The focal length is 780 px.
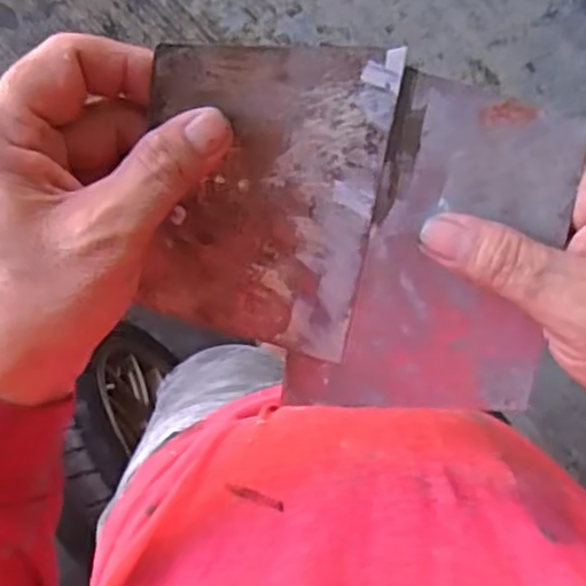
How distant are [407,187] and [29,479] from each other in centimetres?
18.2

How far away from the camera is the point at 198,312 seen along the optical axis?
0.315 m

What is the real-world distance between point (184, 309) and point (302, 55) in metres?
0.109

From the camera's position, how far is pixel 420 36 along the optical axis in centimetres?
123.7

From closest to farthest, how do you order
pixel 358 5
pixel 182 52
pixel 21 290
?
pixel 21 290 < pixel 182 52 < pixel 358 5

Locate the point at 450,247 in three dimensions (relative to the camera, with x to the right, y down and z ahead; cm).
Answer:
(5.7, -1.7, 28.7)

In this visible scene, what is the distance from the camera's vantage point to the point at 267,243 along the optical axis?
307 mm

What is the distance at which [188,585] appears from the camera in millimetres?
287

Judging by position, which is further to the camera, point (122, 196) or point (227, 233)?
point (227, 233)

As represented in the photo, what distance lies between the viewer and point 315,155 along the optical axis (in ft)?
0.965

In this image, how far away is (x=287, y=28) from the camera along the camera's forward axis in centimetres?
124.2

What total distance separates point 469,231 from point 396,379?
0.236 feet

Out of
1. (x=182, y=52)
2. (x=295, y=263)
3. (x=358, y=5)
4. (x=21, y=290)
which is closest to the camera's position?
(x=21, y=290)

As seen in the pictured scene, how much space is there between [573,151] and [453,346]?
0.281 ft

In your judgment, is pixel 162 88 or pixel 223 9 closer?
pixel 162 88

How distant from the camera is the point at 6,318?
0.255 meters

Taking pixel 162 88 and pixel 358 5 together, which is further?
pixel 358 5

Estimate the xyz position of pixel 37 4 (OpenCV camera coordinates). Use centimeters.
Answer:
(-40.2, -45.3, 121.5)

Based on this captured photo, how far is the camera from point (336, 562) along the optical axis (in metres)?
0.275

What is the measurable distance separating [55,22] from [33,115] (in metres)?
1.058

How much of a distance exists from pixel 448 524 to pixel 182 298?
136mm

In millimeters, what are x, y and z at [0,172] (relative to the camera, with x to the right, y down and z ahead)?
(-98, -40, 256)

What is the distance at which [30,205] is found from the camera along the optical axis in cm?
25.8
